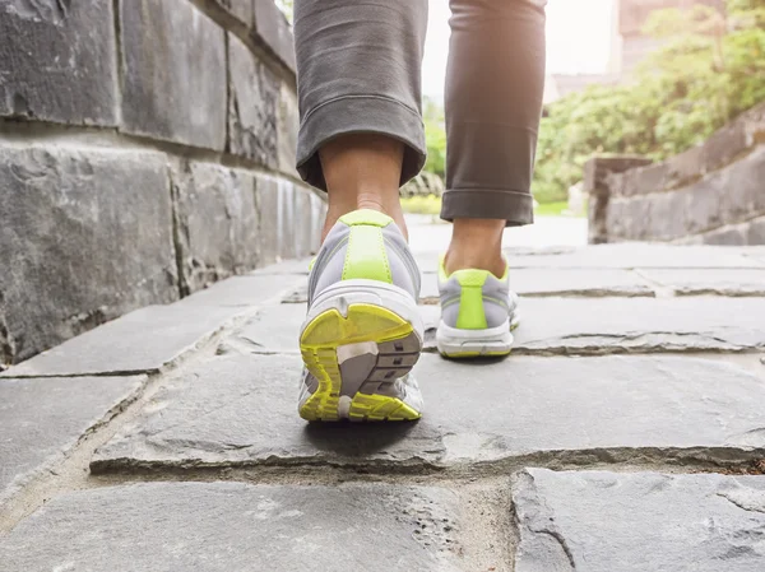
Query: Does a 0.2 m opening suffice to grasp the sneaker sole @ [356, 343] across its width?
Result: Yes
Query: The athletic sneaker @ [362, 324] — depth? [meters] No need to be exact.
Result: 0.77 m
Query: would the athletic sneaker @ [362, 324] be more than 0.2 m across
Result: No
